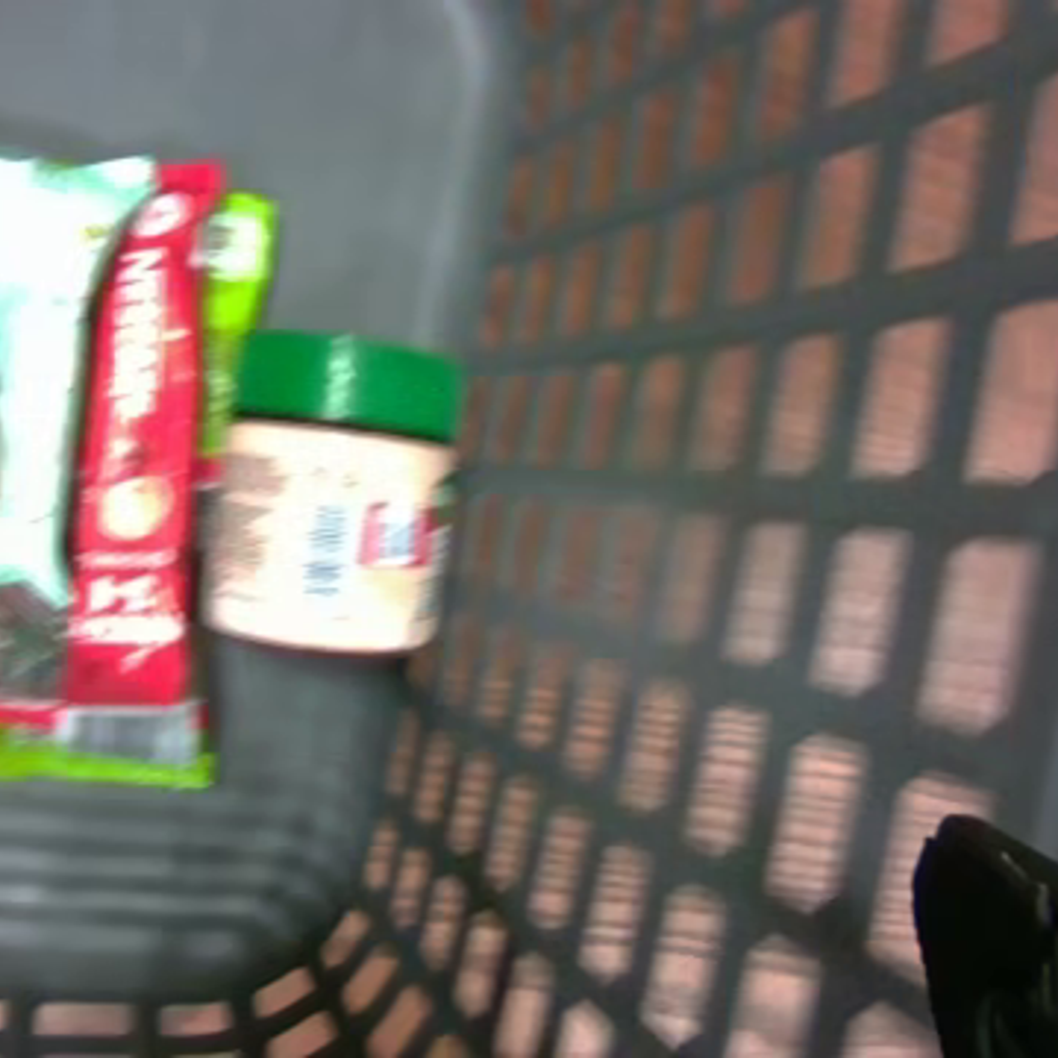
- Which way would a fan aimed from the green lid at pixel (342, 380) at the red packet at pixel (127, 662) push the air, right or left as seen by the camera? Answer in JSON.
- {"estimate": "left"}
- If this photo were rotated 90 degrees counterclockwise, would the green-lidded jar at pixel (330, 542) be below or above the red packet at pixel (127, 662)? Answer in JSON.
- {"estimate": "above"}
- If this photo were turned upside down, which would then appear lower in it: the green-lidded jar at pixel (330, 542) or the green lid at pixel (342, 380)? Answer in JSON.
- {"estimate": "the green lid"}
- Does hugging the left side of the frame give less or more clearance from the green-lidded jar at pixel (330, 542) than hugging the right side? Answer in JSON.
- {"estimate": "less"}
